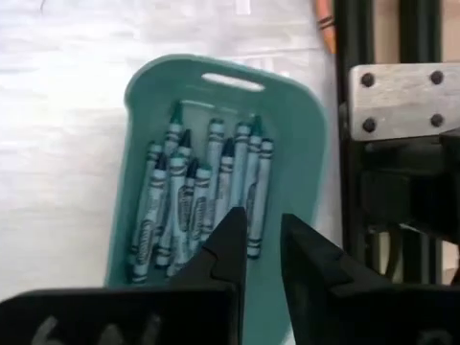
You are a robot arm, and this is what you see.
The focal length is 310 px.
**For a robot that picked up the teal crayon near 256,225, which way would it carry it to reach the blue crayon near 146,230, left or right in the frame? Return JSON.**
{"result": "left"}

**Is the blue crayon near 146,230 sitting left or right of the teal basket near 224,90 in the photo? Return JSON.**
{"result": "left"}

